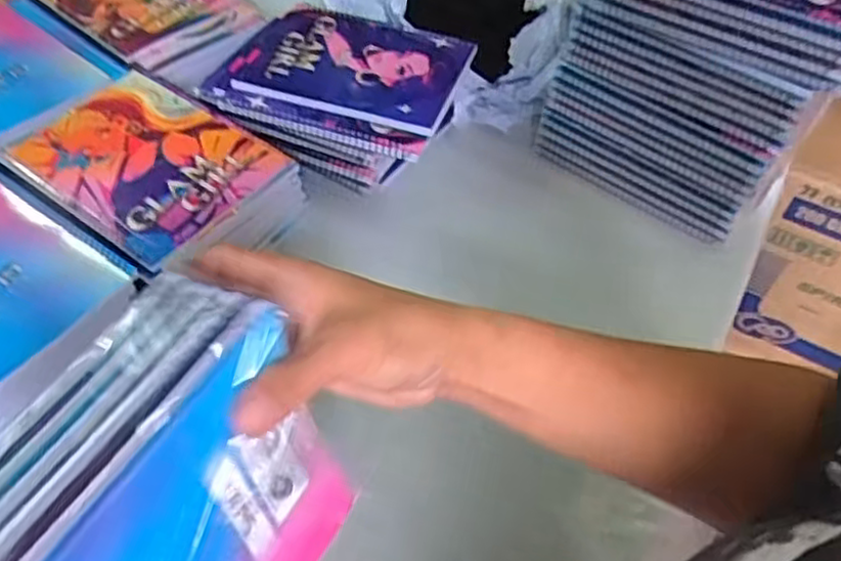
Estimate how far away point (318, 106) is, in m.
0.692
